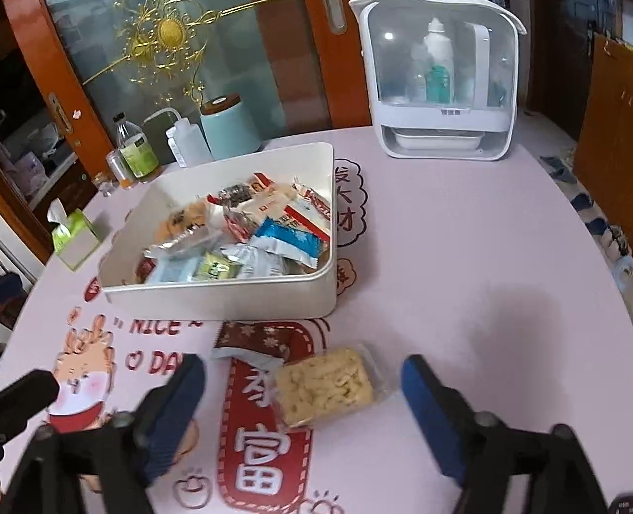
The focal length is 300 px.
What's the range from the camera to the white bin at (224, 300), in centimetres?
approximately 30.1 centimetres
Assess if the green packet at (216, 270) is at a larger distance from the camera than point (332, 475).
yes
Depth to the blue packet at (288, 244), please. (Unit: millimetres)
approximately 339 millimetres
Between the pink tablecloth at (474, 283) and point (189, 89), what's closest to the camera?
the pink tablecloth at (474, 283)
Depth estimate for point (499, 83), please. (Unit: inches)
approximately 13.9 inches
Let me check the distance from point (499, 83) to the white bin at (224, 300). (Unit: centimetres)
approximately 50.8 centimetres
